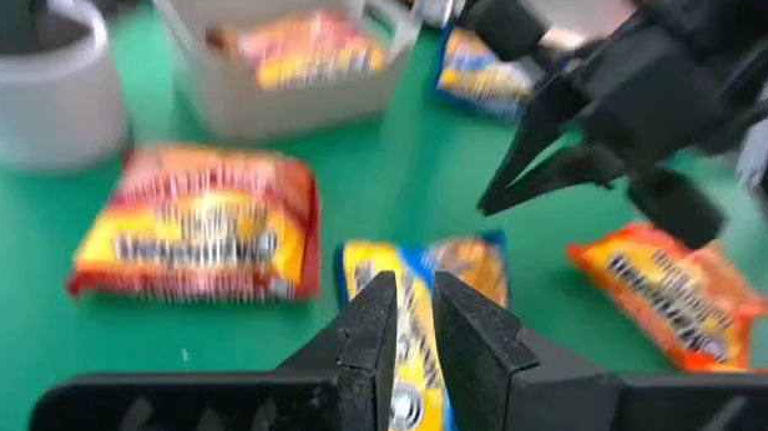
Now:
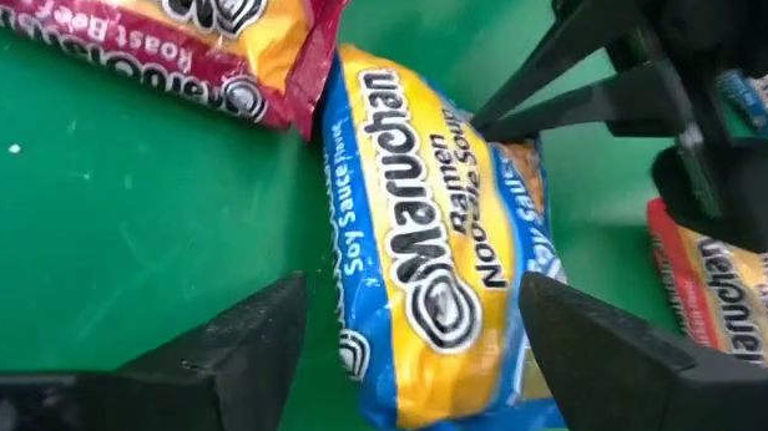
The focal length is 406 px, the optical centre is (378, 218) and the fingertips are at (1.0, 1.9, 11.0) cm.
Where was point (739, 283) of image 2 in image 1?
[649, 282]
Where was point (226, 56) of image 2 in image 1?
[267, 273]
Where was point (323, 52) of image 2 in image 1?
[314, 251]
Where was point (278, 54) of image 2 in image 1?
[292, 261]
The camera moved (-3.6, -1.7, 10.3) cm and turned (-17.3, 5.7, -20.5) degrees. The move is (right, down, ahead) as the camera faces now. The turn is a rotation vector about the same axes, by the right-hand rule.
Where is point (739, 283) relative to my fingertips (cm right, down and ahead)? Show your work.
Match in image 1: (649, 282)
Lens distortion: small
Without the rotation = (649, 282) rotated by (17.3, -5.7, 20.5) degrees = (572, 238)
Shift in x = 572 - 739 = -167 px
Pixels from centre = 572 - 378 = 194 px
Depth = (focal length × move right - pixels from centre × move ahead) / shift = (406 × (-3.6) - 194 × 10.3) / (-167) = (-1461.6 - 1998.2) / (-167) = -3459.8 / (-167) = 20.7 cm
Right of the camera ≈ 18.7 cm
Down from the camera ≈ 3.4 cm
From the fingertips = (right, down, depth) - fingertips = (18.7, 3.4, 20.7) - (1.0, 1.9, 11.0) = (17.7, 1.5, 9.7) cm
Between the fingers? no
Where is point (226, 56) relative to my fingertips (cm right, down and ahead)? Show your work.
Match in image 1: (267, 273)
Lens distortion: small
Without the rotation = (267, 273) rotated by (17.3, -5.7, 20.5) degrees = (230, 99)
Shift in y = 99 - 56 = 43 px
Pixels from centre = 99 - 218 = -119 px
Depth = (focal length × move down - pixels from centre × move ahead) / shift = (406 × (-1.7) - (-119) × 10.3) / 43 = (-690.2 - (-1225.7)) / 43 = 535.5 / 43 = 12.5 cm
Right of the camera = (x - centre x) × depth / focal length = (226 - 378) × 12.5 / 406 = -4.7 cm
Down from the camera = (y - centre y) × depth / focal length = (56 - 218) × 12.5 / 406 = -5.0 cm
From the fingertips = (right, down, depth) - fingertips = (-4.7, -5.0, 12.5) - (1.0, 1.9, 11.0) = (-5.7, -6.9, 1.5) cm
Between the fingers? no
